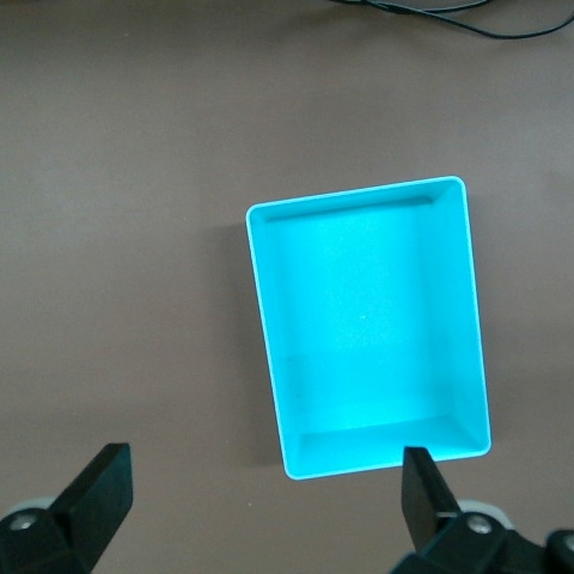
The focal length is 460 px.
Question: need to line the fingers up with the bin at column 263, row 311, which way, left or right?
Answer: From what I can see, left.

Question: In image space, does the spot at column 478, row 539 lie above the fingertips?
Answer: No.

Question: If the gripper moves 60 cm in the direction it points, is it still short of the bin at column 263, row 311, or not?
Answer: no

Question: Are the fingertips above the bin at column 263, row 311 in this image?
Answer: No.

